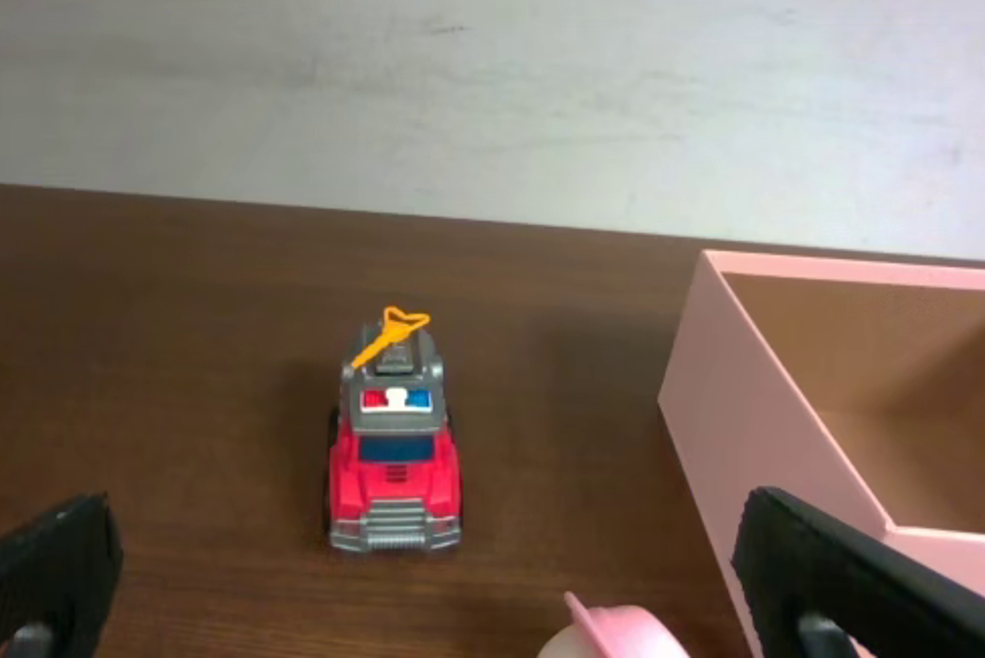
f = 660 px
Robot, is the toy truck at x=393, y=509 under 37 cm from your finger tips?
Yes
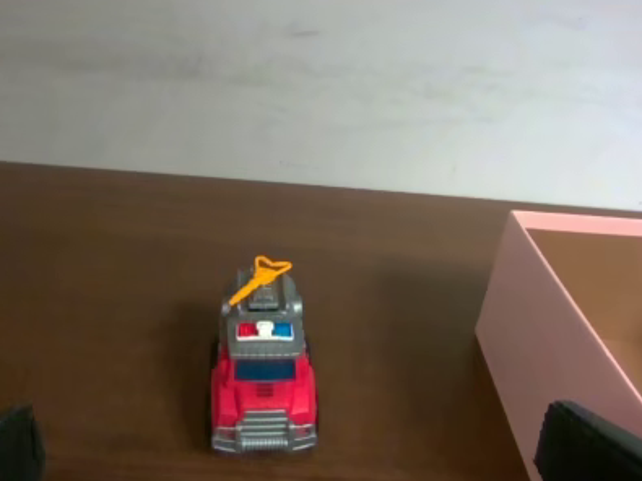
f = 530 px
Robot, is the toy truck at x=262, y=377 under 30 cm from your finger tips?
Yes
